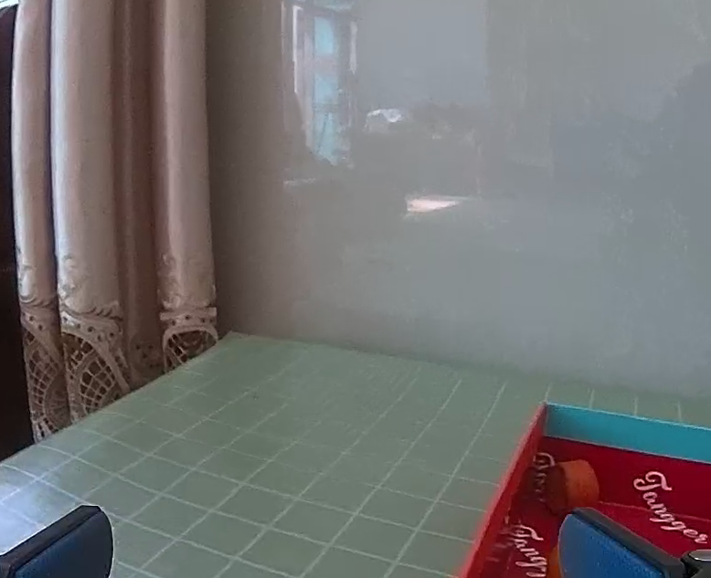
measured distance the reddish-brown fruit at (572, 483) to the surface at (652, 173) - 0.322 m
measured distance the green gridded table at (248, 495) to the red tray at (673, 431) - 0.251 m
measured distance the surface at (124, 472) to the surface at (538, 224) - 0.411 m
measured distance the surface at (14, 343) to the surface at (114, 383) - 0.162 m
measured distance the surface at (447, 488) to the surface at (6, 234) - 0.586 m
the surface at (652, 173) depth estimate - 0.553 m
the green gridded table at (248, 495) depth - 0.383 m
